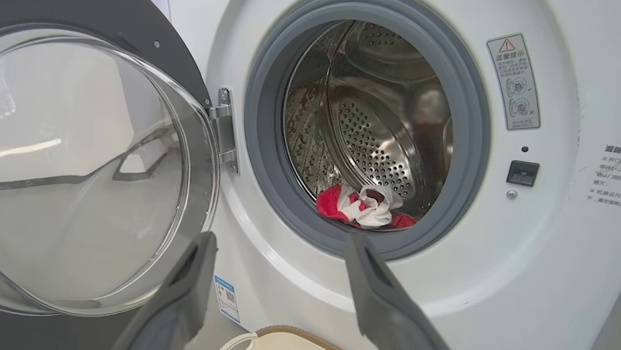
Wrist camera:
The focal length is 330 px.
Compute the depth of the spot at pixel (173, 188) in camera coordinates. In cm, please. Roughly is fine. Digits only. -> 46
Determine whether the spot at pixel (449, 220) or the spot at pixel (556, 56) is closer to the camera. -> spot at pixel (556, 56)
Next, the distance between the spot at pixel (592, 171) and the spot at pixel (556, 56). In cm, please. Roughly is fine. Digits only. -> 9
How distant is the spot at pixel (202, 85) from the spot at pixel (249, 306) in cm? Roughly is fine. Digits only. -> 42
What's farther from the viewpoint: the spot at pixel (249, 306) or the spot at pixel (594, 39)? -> spot at pixel (249, 306)
